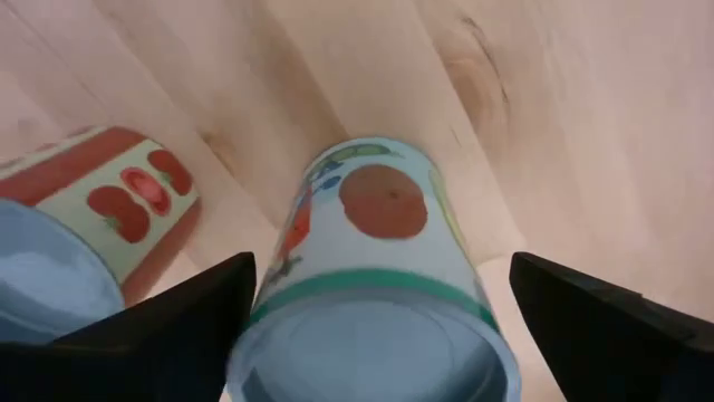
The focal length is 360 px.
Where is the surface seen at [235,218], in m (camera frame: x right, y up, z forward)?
(-0.053, -0.007, 0.161)

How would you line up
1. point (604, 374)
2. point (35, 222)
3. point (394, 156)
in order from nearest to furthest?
point (604, 374), point (35, 222), point (394, 156)

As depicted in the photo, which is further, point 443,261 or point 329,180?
point 329,180

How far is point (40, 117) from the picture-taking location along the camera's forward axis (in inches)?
5.58

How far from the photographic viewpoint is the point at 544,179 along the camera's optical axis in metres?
0.148

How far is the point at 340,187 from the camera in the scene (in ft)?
0.354

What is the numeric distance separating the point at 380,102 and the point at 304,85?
0.096 ft

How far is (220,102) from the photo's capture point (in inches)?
5.40

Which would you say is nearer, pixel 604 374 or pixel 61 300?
pixel 604 374

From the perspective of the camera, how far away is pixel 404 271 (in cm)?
7.6

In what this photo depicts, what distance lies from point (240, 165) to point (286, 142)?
0.88 inches

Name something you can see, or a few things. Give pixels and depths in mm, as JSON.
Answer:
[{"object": "red-labelled can", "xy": [90, 212], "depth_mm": 103}, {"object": "tomato-labelled can", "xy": [379, 257], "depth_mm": 79}]

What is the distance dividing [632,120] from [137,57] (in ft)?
0.606

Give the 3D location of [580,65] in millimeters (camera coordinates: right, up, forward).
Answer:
(80, 49, 127)

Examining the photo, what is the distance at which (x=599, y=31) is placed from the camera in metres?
0.121

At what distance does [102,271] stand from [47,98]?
0.083 m

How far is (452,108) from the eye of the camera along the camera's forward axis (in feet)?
0.445

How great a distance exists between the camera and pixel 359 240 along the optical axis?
3.31 inches
